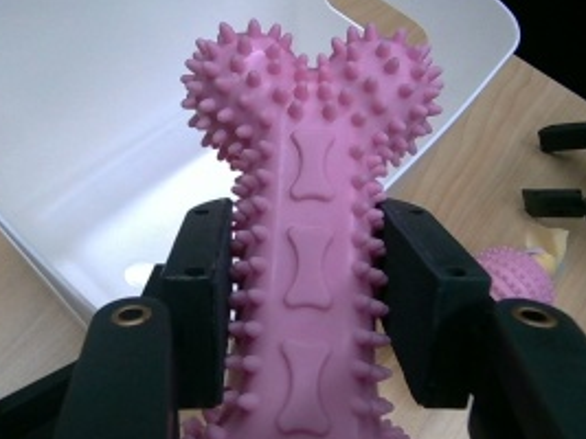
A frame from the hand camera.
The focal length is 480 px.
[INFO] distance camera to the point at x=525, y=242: 37.3 cm
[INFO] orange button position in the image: not in the image
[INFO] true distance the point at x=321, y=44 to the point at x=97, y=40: 16.1 cm
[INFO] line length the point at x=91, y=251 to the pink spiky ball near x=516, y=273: 25.7 cm
